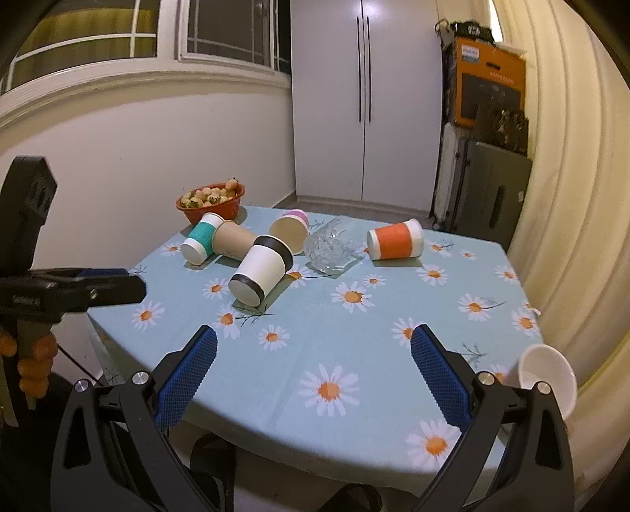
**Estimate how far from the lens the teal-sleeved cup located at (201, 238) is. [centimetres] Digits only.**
41.9

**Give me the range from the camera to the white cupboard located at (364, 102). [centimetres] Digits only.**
129.1

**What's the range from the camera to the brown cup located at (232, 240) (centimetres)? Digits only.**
41.3

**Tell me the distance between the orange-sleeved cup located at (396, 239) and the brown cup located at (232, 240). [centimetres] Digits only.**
28.6

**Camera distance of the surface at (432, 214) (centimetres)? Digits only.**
155.3

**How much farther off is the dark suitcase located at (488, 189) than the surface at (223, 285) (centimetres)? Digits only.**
49.4

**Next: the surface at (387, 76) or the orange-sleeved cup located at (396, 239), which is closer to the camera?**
orange-sleeved cup located at (396, 239)

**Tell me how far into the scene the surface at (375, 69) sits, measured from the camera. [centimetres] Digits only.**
113.2

